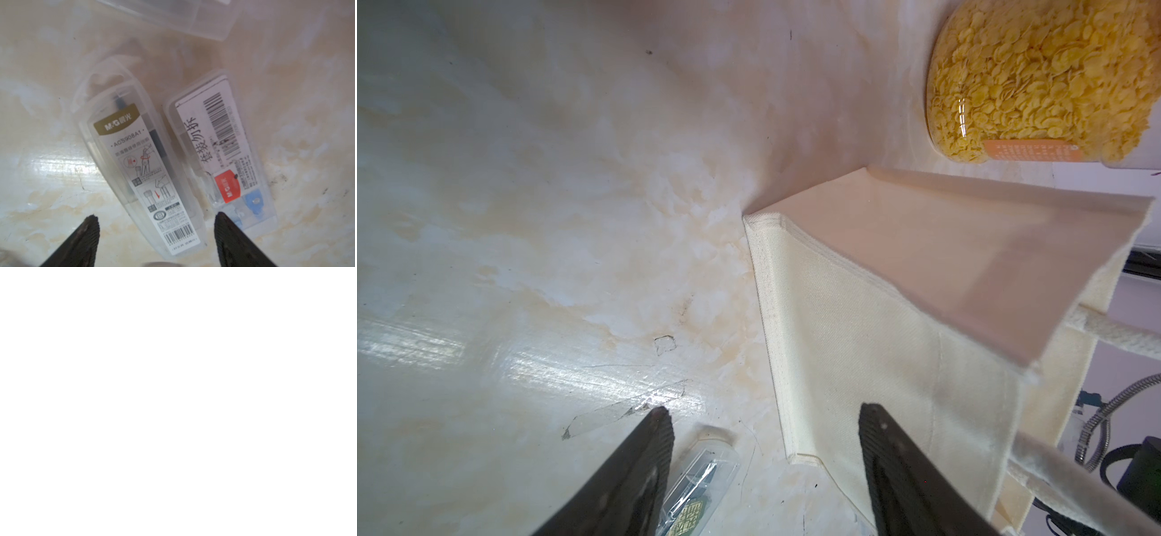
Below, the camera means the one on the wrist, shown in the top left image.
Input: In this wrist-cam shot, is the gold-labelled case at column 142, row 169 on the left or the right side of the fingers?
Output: left
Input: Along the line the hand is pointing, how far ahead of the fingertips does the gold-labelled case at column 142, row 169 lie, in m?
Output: 0.015
